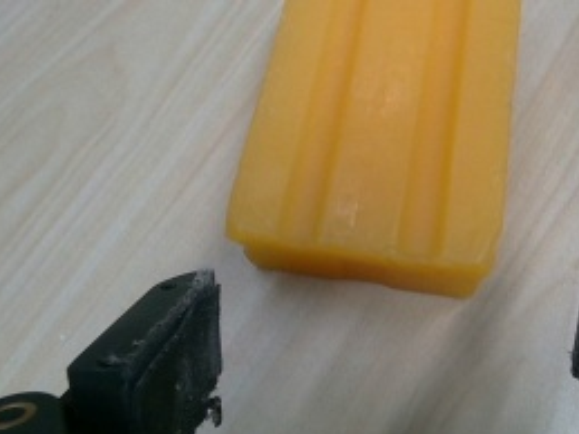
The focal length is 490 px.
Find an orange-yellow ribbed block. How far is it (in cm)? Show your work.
Position in the image: (367, 197)
Edge pixels: (251, 128), (507, 149)
Span in pixels = √((507 - 251)² + (149 - 128)²) = 257 px
Physical span ≈ 6.9 cm
Distance from the camera = focal length × physical span / span in pixels = 490 × 6.9 / 257 = 13.2 cm
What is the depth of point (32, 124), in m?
0.18
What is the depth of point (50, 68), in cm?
18.3
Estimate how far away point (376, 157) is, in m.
0.13
